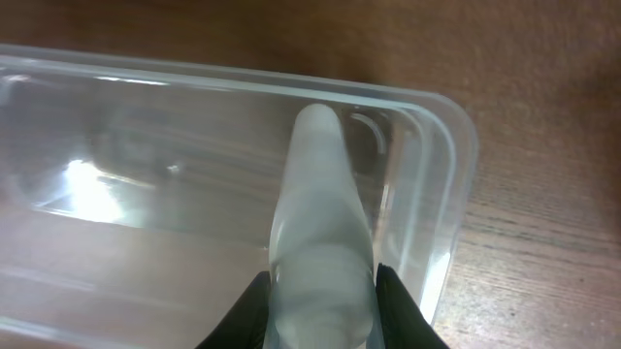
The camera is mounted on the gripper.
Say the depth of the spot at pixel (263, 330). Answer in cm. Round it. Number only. 8
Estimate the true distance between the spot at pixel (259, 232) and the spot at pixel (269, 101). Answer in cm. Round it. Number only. 10
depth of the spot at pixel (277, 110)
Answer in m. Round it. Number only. 0.21
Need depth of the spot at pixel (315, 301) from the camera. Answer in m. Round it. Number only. 0.08
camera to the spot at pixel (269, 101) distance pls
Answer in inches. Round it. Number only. 8
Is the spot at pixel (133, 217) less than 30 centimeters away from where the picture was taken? yes
